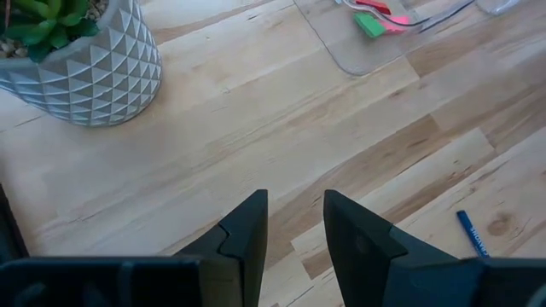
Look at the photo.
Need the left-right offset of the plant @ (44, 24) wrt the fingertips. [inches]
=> Roughly 6.1 in to the left for the plant @ (44, 24).
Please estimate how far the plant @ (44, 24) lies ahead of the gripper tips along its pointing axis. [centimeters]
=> 9.1 cm from the fingertips.
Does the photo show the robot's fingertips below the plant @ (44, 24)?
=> Yes.
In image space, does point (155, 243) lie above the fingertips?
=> No.
